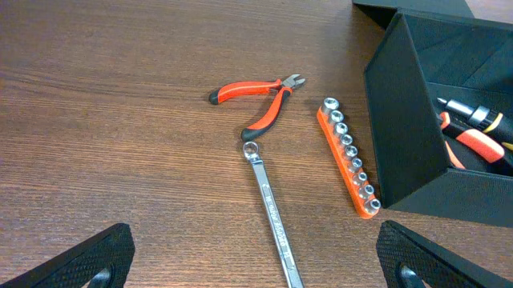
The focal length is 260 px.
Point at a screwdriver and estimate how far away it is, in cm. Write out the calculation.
Position in the image: (489, 120)
Opposite edges: (473, 126), (485, 107)
Span in pixels = √((485 − 473)² + (126 − 107)²) = 22 px
Physical span ≈ 2.2 cm
Depth = focal length × physical span ÷ span in pixels = 260 × 2.2 ÷ 22 = 26.0 cm
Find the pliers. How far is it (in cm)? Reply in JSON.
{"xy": [237, 89], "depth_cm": 27.7}
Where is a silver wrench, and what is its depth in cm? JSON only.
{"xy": [250, 148], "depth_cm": 24.8}
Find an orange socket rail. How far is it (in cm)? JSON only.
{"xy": [342, 163], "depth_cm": 24.1}
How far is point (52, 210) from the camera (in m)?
0.205
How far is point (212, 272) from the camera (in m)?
0.193
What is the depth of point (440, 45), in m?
0.281
